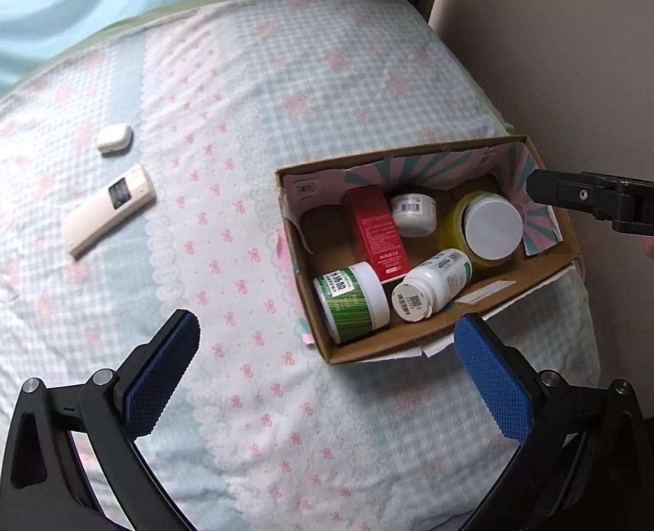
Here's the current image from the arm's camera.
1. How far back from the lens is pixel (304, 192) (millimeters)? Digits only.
303
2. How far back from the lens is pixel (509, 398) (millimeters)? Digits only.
72
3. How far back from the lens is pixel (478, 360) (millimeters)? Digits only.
94
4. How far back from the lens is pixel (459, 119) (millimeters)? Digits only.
407
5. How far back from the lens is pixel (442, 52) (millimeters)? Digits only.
439
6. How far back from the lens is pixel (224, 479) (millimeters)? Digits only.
272
